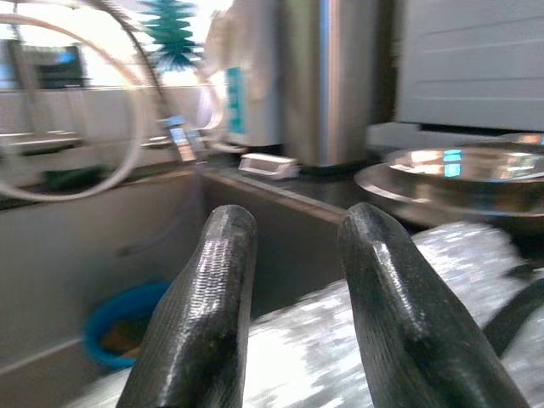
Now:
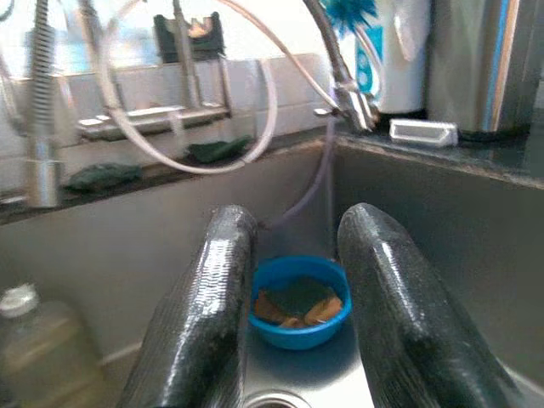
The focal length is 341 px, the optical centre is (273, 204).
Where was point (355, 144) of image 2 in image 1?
[214, 175]
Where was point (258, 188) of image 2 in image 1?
[117, 215]
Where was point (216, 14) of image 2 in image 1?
[78, 44]
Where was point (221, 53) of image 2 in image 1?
[80, 82]
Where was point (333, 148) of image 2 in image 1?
[200, 178]
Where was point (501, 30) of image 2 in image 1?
[325, 77]
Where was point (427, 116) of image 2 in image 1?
[282, 150]
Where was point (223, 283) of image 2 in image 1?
on the gripper
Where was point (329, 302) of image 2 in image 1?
hidden
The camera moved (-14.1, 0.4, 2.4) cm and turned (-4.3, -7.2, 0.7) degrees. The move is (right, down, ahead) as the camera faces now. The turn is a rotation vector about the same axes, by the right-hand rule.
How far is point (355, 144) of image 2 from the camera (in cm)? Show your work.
In image 1: (214, 175)
Lens distortion: small
With the camera's turn undone = (214, 175) rotated by (4.3, 7.2, -0.7) degrees = (257, 150)
Shift in x = 257 − 355 = -98 px
Pixels from centre = 257 − 273 = -16 px
Depth = (focal length × move right − pixels from centre × move ahead) ÷ shift = (341 × (-14.1) − (-16) × 2.4) ÷ (-98) = (-4808.1 − (-38.4)) ÷ (-98) = -4769.7 ÷ (-98) = 48.7 cm
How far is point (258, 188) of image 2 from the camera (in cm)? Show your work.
In image 1: (117, 215)
Lens distortion: small
With the camera's turn undone = (117, 215) rotated by (4.3, 7.2, -0.7) degrees = (166, 191)
Shift in x = 166 − 258 = -92 px
Pixels from centre = 166 − 273 = -107 px
Depth = (focal length × move right − pixels from centre × move ahead) ÷ shift = (341 × (-14.1) − (-107) × 2.4) ÷ (-92) = (-4808.1 − (-256.8)) ÷ (-92) = -4551.3 ÷ (-92) = 49.5 cm
